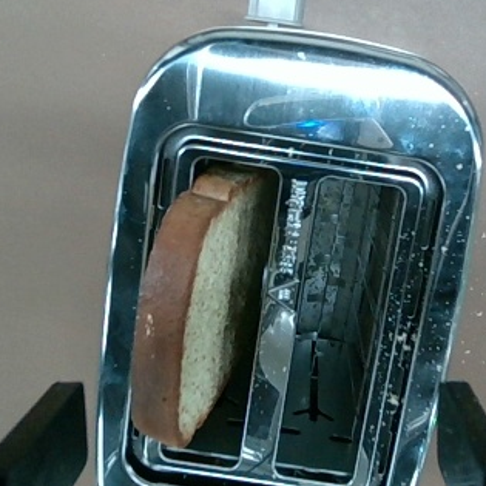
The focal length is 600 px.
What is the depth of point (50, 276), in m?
0.45
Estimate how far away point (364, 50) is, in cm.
24.0
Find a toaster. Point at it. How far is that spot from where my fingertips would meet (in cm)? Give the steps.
Where the fingertips would meet: pixel (263, 394), depth ≈ 16.4 cm
Toaster: pixel (312, 440), depth ≈ 28.9 cm
Forward = object depth - fingertip depth = 28.9 - 16.4 = 12.5 cm
Right of the fingertips ≈ 1.6 cm
Down from the fingertips ≈ 7.0 cm
Total distance = sqrt(forward^2 + right^2 + down^2) = sqrt(12.5^2 + 1.6^2 + 7.0^2) = 14.4 cm
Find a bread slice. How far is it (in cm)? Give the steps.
Position in the image: (201, 284)
Edges: (177, 447), (220, 168)
Size in pixels = sqrt((220 - 177)^2 + (447 - 168)^2) = 282 px
Actual size ≈ 10.9 cm
Depth = focal length * actual size / size in pixels = 600 * 10.9 / 282 = 23.2 cm
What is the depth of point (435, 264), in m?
0.25
